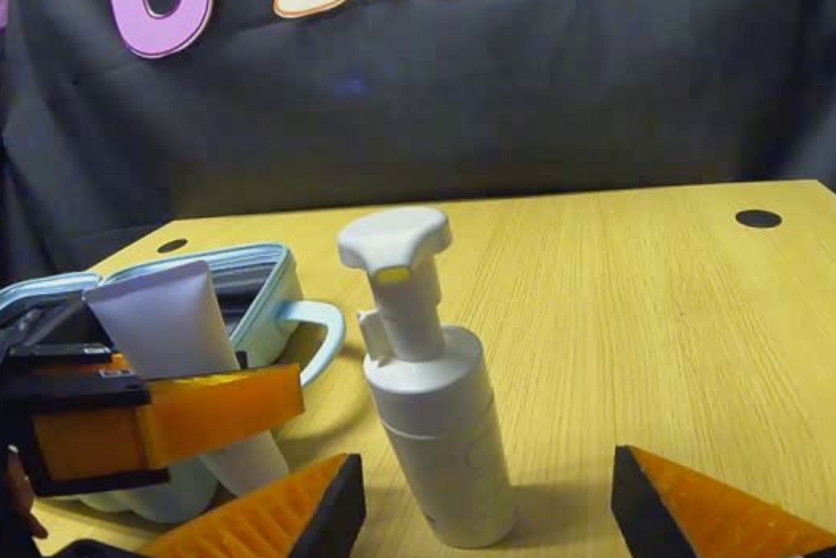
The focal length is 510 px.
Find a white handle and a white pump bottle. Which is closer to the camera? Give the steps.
White handle: at (299, 310), depth ≈ 39.5 cm
White pump bottle: at (426, 358), depth ≈ 16.8 cm
Compare the depths: 16.8 < 39.5
Closer to the camera: white pump bottle
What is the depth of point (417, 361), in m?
0.169
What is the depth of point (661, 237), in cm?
52.6
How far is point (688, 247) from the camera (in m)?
0.491
